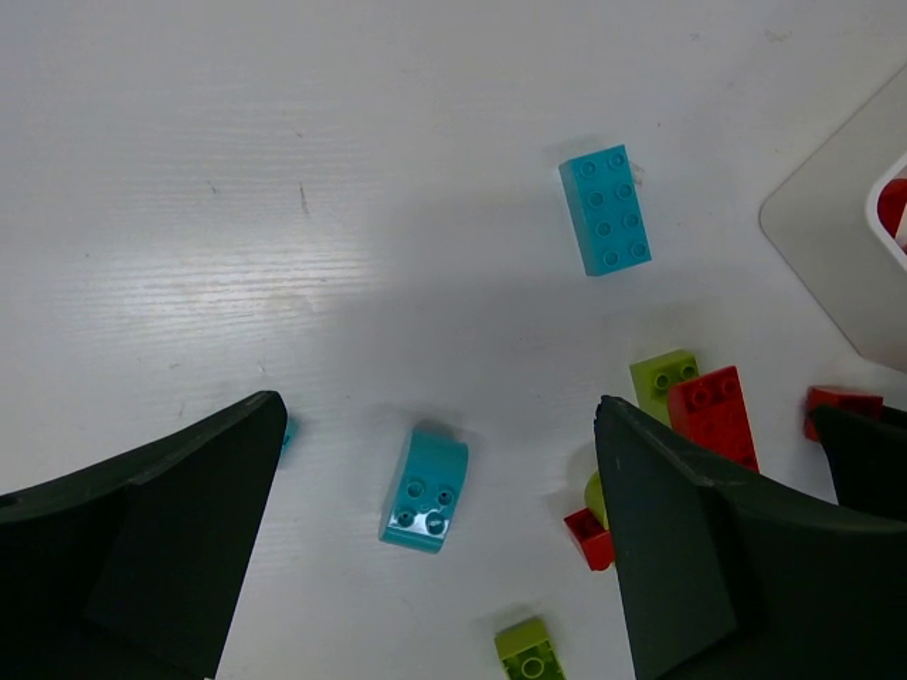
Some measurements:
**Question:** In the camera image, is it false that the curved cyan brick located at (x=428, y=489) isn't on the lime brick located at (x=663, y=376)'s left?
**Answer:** Yes

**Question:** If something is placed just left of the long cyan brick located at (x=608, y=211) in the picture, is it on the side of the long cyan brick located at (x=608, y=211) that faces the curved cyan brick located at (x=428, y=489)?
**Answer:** Yes

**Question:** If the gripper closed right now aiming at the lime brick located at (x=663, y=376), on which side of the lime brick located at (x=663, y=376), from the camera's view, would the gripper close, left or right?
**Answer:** Left

